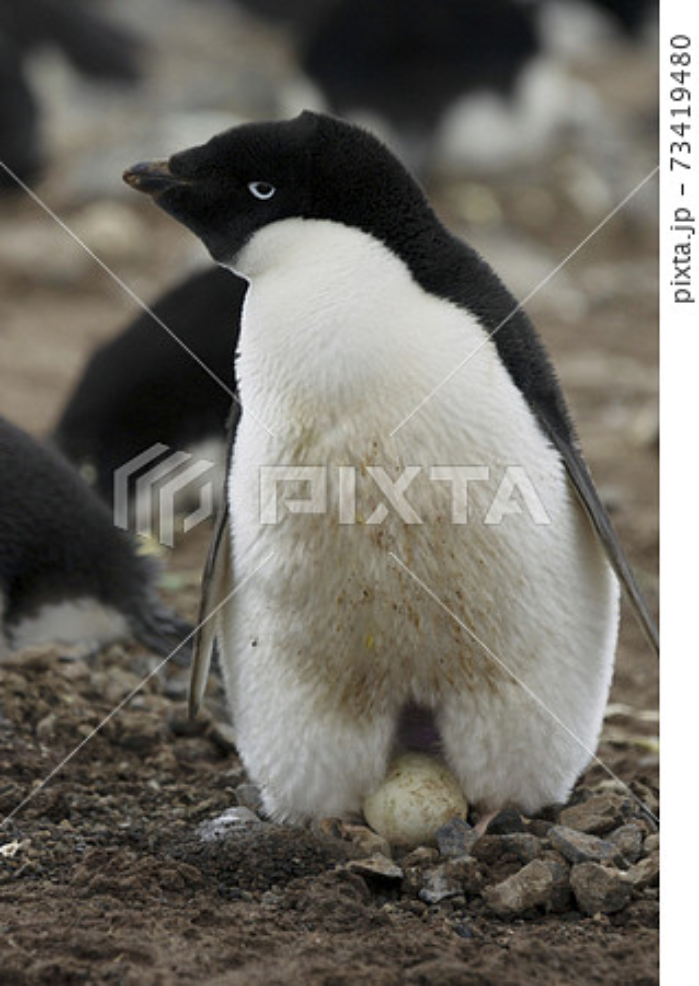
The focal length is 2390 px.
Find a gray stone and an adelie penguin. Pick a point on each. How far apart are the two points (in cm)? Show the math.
Gray stone: at (599, 813), depth ≈ 160.6 cm
Adelie penguin: at (382, 500), depth ≈ 155.0 cm
Difference across the image ≈ 25.7 cm
Depth difference = 160.6 - 155.0 = 5.6 cm
Distance = √(difference across the image² + depth difference²) = √(25.7² + 5.6²) = 26.3 cm
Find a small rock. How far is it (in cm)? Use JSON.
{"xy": [581, 846], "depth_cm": 153.3}
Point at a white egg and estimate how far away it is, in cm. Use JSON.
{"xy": [415, 800], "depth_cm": 158.5}
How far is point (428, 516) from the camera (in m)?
1.553
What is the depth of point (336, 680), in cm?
158.8
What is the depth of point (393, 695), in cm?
158.6
